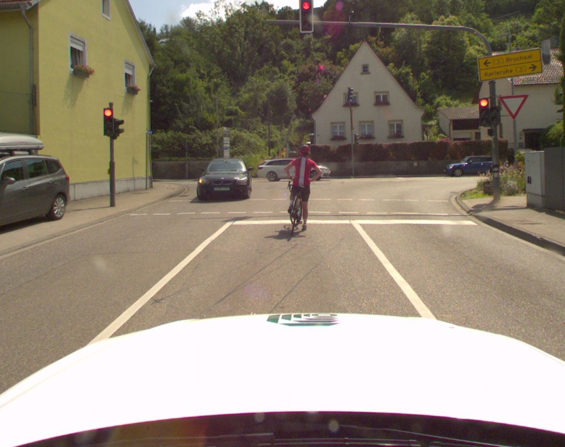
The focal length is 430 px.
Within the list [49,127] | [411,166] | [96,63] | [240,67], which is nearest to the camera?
[49,127]

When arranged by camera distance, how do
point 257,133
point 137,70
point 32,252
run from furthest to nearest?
point 257,133 > point 137,70 > point 32,252

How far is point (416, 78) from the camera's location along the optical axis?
70.7 metres

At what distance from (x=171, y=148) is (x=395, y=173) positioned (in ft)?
62.4

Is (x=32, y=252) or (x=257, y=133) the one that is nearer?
(x=32, y=252)

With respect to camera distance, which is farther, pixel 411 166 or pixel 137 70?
pixel 411 166

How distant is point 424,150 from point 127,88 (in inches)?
876

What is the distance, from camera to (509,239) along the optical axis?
24.9ft

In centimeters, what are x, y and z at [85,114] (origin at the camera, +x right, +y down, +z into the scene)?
(-721, -396, 1556)

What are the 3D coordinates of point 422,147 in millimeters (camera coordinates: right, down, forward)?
(10707, -5710, 31973)

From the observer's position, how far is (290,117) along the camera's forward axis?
5847 centimetres

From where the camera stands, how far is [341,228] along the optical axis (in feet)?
28.7

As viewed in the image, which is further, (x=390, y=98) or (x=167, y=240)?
(x=390, y=98)

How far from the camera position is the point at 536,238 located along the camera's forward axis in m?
7.19

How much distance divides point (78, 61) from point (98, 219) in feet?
25.1

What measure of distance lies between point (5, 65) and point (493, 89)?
41.5 metres

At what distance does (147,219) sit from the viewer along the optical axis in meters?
11.1

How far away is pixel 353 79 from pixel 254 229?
3193 cm

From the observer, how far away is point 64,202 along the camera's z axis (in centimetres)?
1131

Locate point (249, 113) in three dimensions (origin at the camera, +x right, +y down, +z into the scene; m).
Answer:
(-4.32, -14.40, 55.48)

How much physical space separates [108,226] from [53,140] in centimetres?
580

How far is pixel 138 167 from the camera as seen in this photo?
20067mm

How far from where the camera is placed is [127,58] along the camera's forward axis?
1854 centimetres
